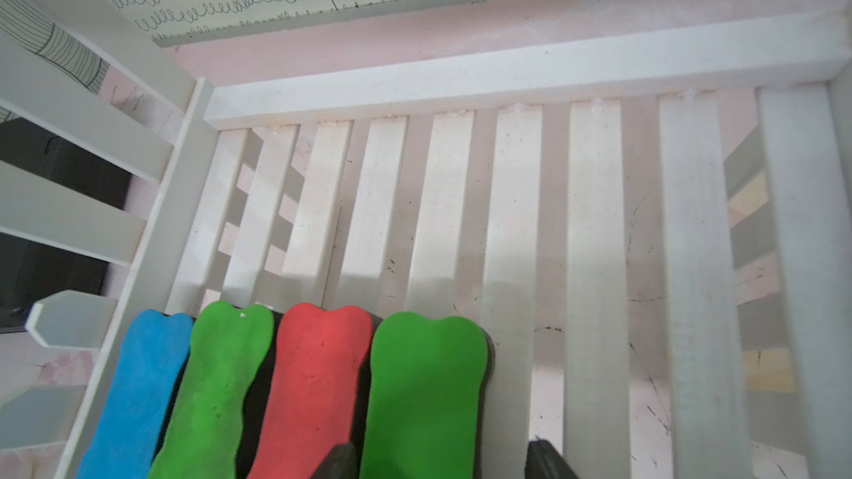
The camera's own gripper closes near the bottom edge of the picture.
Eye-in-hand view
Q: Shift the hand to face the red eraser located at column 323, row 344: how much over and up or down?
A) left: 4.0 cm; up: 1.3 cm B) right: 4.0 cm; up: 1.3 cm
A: A
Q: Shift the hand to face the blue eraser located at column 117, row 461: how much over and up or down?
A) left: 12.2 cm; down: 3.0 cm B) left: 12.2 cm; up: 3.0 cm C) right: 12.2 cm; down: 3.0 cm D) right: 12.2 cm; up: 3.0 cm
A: A
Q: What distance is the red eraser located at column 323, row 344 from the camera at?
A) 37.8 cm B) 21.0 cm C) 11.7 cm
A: C
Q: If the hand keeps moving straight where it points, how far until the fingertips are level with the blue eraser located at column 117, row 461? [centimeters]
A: 1.9 cm.
